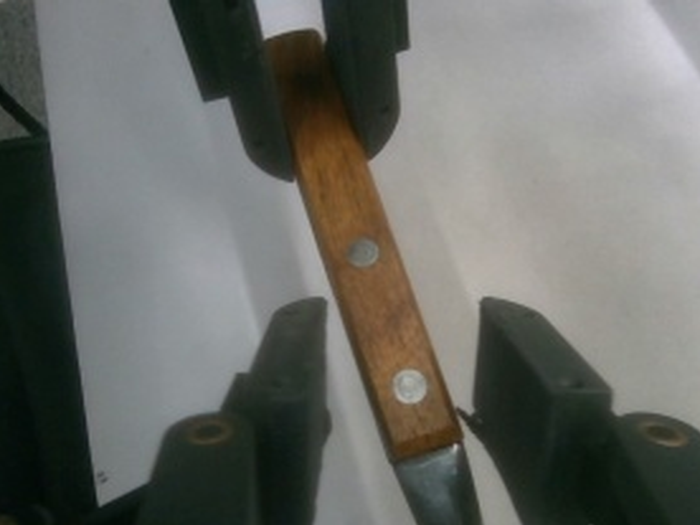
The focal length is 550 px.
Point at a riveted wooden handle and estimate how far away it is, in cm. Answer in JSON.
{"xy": [358, 247], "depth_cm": 10.3}
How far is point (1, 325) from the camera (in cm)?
19.9
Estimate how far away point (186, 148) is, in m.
0.175
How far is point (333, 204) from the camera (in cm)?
10.7
